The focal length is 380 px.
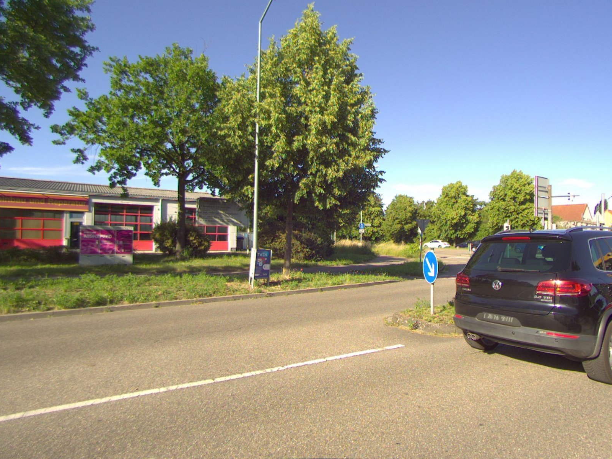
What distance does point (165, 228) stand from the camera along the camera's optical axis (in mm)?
19608

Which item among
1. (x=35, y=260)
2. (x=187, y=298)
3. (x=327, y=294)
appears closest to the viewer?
(x=187, y=298)

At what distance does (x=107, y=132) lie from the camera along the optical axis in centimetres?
1687

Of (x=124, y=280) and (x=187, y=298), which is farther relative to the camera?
(x=124, y=280)

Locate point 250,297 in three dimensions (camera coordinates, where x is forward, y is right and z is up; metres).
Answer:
(10.36, -1.51, -1.78)

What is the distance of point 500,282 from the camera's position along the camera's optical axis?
4.31 m

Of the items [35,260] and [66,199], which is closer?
[35,260]

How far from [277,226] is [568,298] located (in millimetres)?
19902

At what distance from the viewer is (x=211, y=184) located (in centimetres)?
2017

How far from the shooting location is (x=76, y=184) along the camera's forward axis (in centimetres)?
2992

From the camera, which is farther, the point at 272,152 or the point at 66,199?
the point at 66,199

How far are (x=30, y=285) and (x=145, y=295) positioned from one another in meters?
2.52

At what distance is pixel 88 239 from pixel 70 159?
11.7ft

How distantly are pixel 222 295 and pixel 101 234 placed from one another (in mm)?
9233

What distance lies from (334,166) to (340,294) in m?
3.94

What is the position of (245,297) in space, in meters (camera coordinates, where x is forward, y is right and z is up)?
(10.28, -1.62, -1.76)

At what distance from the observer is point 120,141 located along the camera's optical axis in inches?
670

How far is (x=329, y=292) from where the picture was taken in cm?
1093

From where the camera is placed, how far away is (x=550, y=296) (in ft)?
12.6

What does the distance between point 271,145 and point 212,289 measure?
4.61m

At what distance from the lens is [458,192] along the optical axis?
68.2 m

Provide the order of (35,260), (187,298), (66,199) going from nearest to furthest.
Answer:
1. (187,298)
2. (35,260)
3. (66,199)

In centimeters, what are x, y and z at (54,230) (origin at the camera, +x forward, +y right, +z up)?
(2693, -1727, -4)
